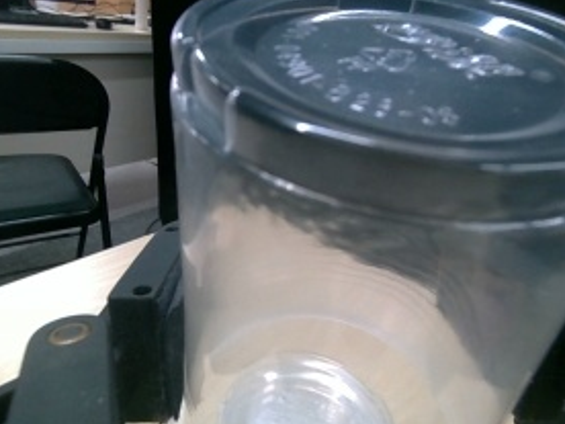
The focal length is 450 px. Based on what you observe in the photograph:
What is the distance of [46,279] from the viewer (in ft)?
1.435

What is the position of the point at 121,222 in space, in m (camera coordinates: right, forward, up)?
(-0.581, 1.606, -0.038)

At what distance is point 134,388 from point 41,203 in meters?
1.088

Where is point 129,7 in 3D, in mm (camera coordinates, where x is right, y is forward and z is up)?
(-611, 1789, 821)

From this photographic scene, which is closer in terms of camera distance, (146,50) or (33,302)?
(33,302)

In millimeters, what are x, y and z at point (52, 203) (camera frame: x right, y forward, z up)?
(-537, 1033, 19)

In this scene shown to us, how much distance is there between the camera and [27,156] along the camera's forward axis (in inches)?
48.47

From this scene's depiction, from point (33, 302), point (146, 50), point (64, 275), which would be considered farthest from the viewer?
point (146, 50)

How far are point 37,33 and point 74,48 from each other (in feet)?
0.349

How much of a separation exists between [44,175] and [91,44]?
1.582 feet

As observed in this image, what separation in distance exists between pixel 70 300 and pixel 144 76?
1.345 m

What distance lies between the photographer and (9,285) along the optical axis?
42.1 cm

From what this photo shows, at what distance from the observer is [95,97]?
3.181 ft

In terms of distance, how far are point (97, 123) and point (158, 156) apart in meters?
0.432

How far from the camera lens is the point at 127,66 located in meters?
1.544

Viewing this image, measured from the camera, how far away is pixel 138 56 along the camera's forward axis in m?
1.544

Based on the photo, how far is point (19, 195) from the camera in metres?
1.037

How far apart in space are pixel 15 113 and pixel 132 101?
0.735 meters

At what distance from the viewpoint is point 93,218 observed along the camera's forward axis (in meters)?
1.089

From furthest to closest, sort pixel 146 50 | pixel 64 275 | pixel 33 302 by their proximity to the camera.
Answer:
pixel 146 50 → pixel 64 275 → pixel 33 302

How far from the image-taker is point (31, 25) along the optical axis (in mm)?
1288

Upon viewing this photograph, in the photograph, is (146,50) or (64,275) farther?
(146,50)

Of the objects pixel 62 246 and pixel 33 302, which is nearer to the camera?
pixel 33 302
